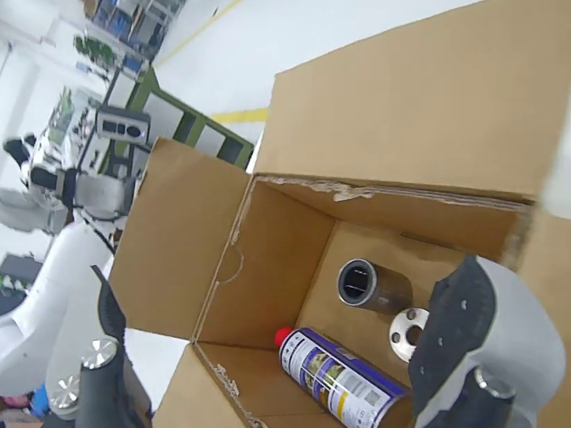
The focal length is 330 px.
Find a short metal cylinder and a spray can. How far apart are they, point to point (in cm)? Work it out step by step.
Short metal cylinder: at (382, 285), depth ≈ 34.4 cm
Spray can: at (358, 394), depth ≈ 31.7 cm
Offset across the image ≈ 10.7 cm
Depth offset = 34.4 - 31.7 = 2.7 cm
Distance = √(offset across the image² + depth offset²) = √(10.7² + 2.7²) = 11.0 cm
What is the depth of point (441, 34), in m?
0.21
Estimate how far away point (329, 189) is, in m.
0.30
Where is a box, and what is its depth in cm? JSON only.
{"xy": [407, 150], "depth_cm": 22.6}
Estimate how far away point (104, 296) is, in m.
0.10
